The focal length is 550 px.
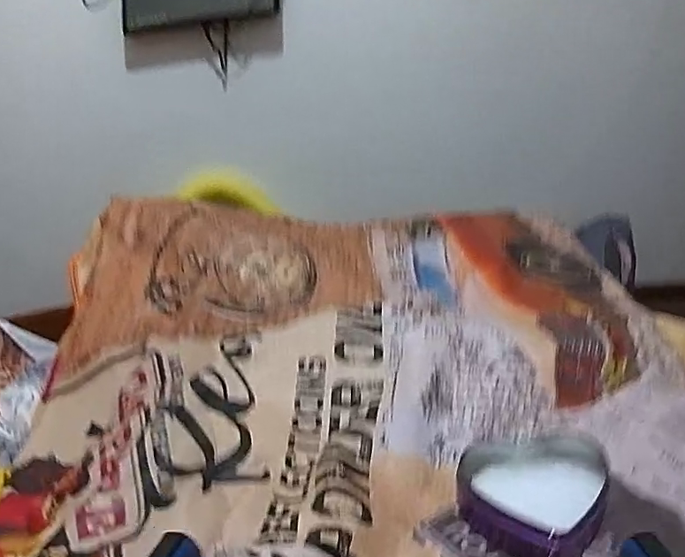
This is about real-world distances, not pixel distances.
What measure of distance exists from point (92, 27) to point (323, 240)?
0.955 metres

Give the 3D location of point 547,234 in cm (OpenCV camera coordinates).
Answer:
(33.1, -8.0, 84.8)

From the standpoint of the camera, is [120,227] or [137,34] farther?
[137,34]

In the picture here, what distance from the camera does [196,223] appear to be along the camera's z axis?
0.709 metres

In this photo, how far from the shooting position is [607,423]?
38.6cm

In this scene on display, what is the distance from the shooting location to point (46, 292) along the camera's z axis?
147.4 cm

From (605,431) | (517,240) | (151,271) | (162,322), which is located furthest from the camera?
(517,240)

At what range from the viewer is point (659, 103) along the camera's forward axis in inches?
60.81

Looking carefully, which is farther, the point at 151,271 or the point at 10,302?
the point at 10,302

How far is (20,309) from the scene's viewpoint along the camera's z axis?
1474 mm

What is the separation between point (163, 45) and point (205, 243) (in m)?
0.890

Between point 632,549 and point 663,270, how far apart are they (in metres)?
2.087

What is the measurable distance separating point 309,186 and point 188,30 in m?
0.558

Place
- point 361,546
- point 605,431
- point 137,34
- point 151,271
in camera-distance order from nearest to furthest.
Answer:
1. point 361,546
2. point 605,431
3. point 151,271
4. point 137,34

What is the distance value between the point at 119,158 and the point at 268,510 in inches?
51.54

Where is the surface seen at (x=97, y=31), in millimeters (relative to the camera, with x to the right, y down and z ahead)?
(-654, -681, 1237)

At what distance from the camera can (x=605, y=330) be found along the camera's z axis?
540 millimetres

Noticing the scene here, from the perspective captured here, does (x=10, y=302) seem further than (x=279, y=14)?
Yes

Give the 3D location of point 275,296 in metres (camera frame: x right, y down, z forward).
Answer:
(-0.080, 0.020, 0.651)

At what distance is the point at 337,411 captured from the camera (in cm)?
40.8

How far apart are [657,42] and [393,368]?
165.2 cm

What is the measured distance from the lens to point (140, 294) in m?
0.634

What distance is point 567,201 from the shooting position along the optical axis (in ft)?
5.396
